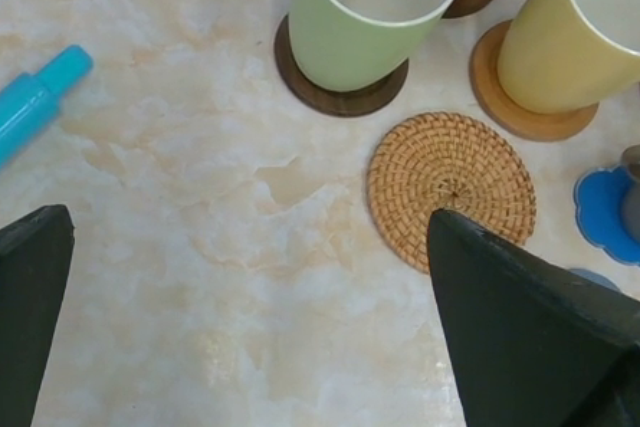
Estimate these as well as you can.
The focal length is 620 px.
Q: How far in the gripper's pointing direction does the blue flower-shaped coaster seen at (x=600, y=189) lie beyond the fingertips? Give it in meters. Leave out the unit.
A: 0.155
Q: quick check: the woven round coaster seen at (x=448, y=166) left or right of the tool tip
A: right
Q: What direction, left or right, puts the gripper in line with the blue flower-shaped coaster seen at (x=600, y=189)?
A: right
